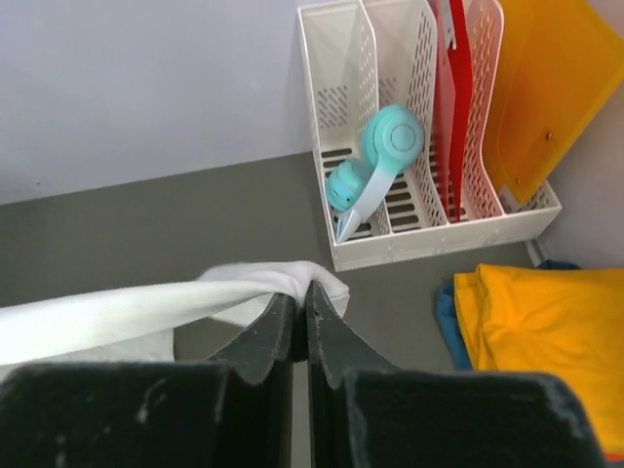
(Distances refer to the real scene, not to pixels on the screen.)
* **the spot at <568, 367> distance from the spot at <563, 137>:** 26.3 centimeters
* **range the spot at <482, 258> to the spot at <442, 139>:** 21.9 centimeters
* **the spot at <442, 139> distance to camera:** 48.7 centimeters
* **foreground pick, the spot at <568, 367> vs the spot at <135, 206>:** The spot at <568, 367>
